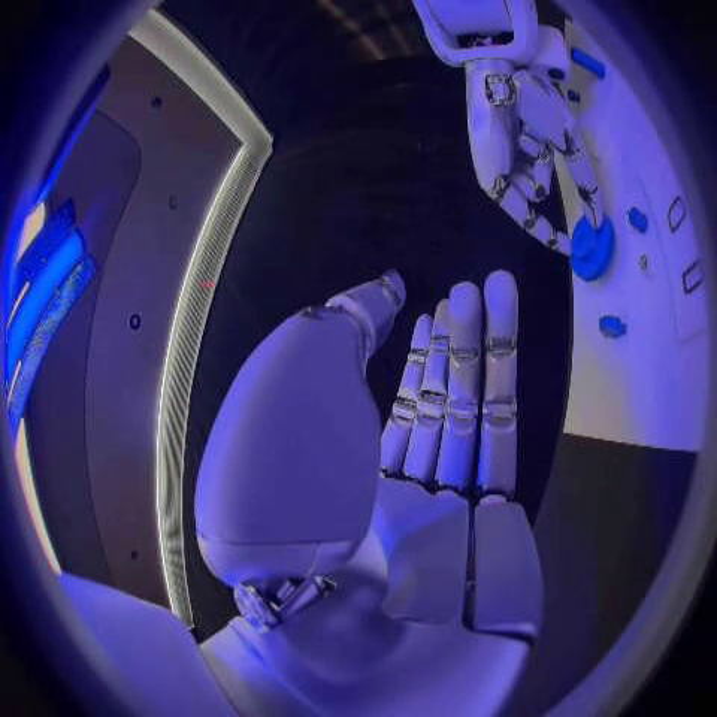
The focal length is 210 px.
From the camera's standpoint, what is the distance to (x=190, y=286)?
85.9 centimetres
